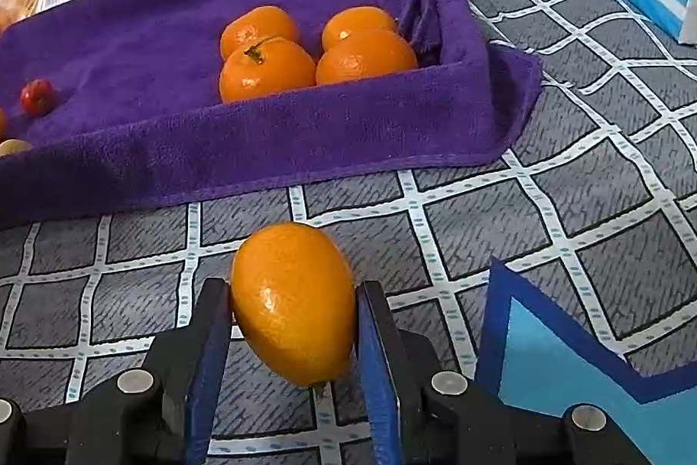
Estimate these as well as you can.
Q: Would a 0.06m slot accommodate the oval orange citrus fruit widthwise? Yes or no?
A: yes
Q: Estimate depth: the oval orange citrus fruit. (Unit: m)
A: 0.104m
